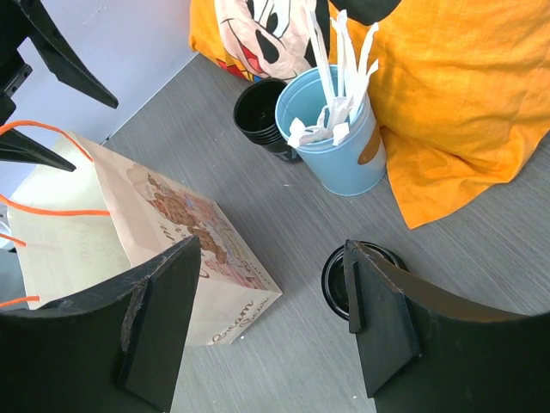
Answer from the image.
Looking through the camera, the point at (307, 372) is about 437 millimeters away.
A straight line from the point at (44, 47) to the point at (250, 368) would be 445 millimeters long.
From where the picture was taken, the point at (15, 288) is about 773 millimeters away.
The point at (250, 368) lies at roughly 471 millimeters from the camera.
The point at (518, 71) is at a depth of 314 millimeters.
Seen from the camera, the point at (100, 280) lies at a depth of 388 millimeters.
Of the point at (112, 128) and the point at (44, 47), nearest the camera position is the point at (44, 47).
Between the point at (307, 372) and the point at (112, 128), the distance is 767 millimeters.
